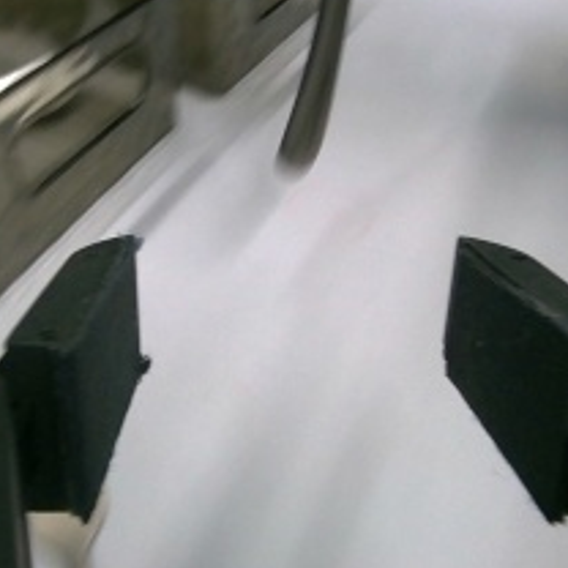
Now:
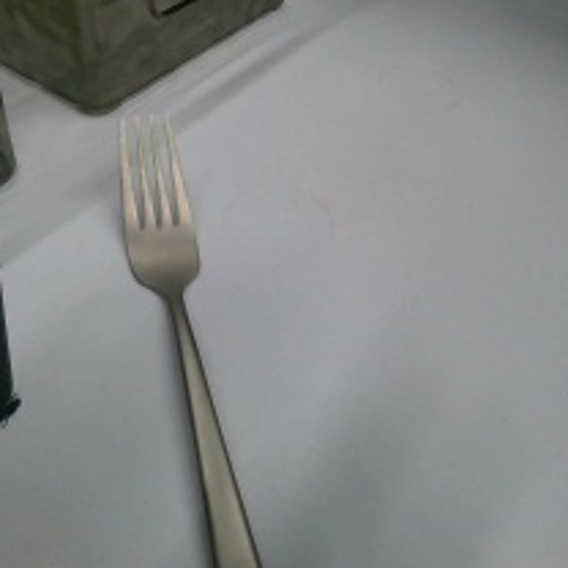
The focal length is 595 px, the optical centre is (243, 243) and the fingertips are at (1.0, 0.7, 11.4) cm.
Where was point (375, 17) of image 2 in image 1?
[273, 128]
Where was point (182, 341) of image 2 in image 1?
out of view
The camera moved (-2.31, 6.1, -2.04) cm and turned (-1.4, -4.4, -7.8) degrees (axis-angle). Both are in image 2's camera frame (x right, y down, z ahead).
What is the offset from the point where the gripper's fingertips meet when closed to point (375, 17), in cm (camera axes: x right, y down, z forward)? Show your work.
In image 1: (273, 128)
Lens distortion: small
Without the rotation = (273, 128) rotated by (1.4, 4.4, 7.8) degrees = (336, 120)
Disparity in y = 120 − 17 = 103 px
Pixels from centre = 120 − 243 = -123 px
Depth = (focal length × move down − pixels from centre × move ahead) ÷ disparity = (595 × 6.1 − (-123) × (-2.04)) ÷ 103 = (3629.5 − 250.92) ÷ 103 = 3378.58 ÷ 103 = 32.8 cm
Right of the camera = (x − centre x) × depth ÷ focal length = (375 − 243) × 32.8 ÷ 595 = 7.3 cm
Down from the camera = (y − centre y) × depth ÷ focal length = (17 − 243) × 32.8 ÷ 595 = -12.5 cm
From the fingertips = (right, down, depth) − fingertips = (7.3, -12.5, 32.8) − (1.0, 0.7, 11.4) = (6.3, -13.2, 21.4) cm
Between the fingers? no
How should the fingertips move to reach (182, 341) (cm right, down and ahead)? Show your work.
In image 1: out of view, so can't triangulate
Depth by eye ≈ 17.7 cm
Right of the camera = (x − centre x) × depth ÷ focal length = (182 − 243) × 17.7 ÷ 595 = -1.8 cm
Down from the camera = (y − centre y) × depth ÷ focal length = (341 − 243) × 17.7 ÷ 595 = 2.9 cm
From the fingertips = (right, down, depth) − fingertips = (-1.8, 2.9, 17.7) − (1.0, 0.7, 11.4) = (-2.8, 2.2, 6.3) cm
Between the fingers? no
